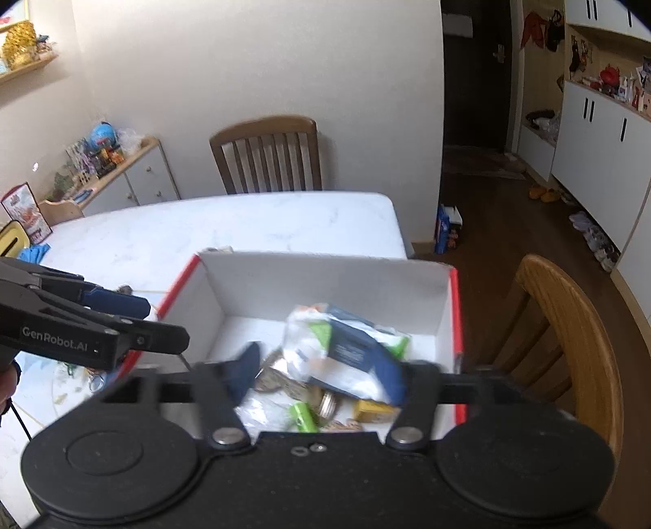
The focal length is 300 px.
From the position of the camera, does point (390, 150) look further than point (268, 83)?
Yes

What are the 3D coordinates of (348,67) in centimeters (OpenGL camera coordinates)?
(11.1, 81.8, -96.9)

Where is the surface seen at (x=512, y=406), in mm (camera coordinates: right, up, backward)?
(48, -32, -60)

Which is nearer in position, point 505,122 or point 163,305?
point 163,305

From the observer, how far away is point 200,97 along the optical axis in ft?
3.531

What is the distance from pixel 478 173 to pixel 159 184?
2307 mm

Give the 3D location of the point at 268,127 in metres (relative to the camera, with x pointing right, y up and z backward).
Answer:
(-0.208, 0.607, -1.103)

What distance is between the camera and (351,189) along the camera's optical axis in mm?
1356

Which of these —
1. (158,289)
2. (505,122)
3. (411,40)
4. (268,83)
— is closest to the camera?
(158,289)

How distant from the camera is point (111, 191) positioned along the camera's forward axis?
0.955 meters

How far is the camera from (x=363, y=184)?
1.334 meters

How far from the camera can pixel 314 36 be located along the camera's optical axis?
884 mm

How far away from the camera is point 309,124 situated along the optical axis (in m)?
1.050

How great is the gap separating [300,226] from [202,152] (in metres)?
1.027

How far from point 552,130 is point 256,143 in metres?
2.241

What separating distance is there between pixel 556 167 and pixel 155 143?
2.696 m

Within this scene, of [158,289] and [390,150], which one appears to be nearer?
[158,289]

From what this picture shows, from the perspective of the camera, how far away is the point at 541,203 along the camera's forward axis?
1.833 metres

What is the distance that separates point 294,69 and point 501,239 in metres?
1.461

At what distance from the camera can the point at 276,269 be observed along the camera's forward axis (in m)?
0.325

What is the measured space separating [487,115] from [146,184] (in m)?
2.832

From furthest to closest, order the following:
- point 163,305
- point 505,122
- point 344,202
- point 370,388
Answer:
point 505,122, point 344,202, point 163,305, point 370,388

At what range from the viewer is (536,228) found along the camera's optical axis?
5.369 ft
